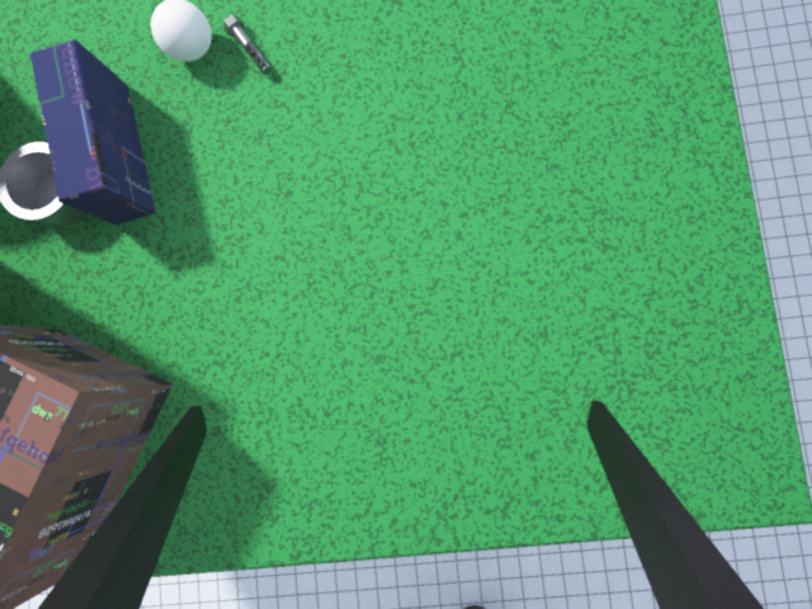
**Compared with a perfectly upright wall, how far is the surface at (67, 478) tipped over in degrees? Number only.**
0

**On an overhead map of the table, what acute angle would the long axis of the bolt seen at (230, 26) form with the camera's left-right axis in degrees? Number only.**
54

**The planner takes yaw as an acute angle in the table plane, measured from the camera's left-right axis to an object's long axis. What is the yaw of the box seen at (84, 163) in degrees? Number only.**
75

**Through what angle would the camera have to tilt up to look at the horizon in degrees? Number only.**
82

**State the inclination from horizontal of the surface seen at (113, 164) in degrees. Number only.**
90

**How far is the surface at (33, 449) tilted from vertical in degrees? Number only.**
90

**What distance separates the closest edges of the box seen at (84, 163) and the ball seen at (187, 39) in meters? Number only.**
0.028

